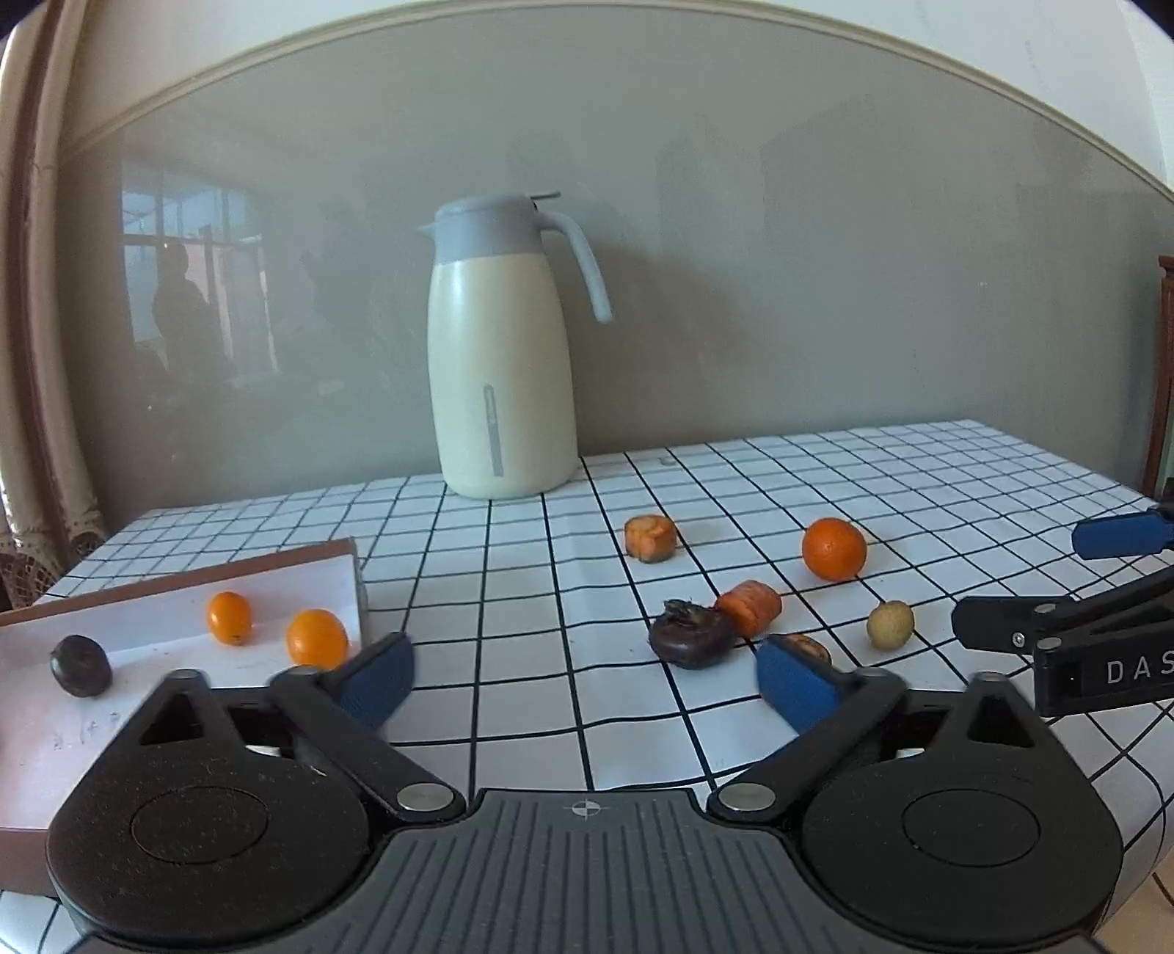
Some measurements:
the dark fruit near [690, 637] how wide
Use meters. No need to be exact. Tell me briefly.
0.04 meters wide.
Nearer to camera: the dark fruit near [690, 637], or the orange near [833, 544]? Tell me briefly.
That would be the dark fruit.
